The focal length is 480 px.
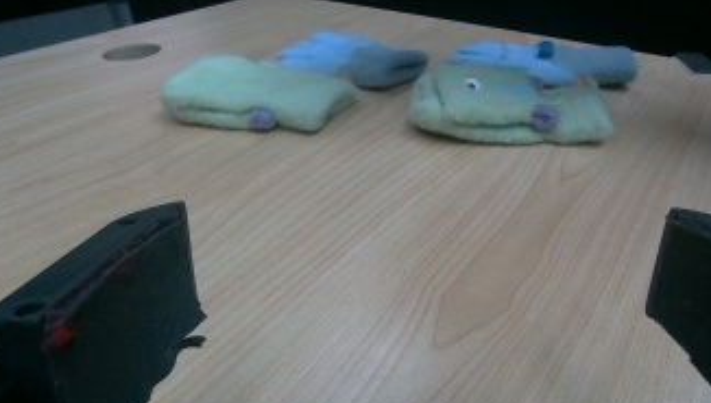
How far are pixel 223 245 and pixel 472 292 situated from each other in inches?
4.17

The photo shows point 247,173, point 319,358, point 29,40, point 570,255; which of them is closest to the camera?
point 319,358

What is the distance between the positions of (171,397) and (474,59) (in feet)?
1.05

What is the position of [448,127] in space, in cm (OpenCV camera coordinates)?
(5.4, -4.3, 27.2)

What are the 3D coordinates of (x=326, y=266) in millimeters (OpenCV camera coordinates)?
(-12, 26, 192)

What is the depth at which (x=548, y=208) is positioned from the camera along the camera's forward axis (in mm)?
219

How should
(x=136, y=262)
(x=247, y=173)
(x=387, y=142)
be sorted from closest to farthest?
1. (x=136, y=262)
2. (x=247, y=173)
3. (x=387, y=142)

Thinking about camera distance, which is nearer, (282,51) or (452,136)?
(452,136)

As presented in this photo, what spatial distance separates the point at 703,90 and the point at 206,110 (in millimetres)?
351

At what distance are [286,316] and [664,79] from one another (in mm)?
347

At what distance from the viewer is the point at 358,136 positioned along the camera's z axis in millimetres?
285

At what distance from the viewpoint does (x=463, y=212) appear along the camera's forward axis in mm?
219

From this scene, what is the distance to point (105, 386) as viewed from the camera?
0.07 meters

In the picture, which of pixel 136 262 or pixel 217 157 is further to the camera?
pixel 217 157

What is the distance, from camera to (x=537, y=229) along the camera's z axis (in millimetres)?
206

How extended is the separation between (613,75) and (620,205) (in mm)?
157

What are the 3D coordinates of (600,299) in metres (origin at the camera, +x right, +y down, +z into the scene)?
(0.092, 0.037, 0.171)

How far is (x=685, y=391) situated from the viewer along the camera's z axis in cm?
13.9

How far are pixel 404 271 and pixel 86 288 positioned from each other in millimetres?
137

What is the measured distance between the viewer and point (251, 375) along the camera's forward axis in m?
0.15

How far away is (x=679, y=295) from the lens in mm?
83

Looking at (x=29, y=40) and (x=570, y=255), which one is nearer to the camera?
(x=570, y=255)

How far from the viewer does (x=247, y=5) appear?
582mm
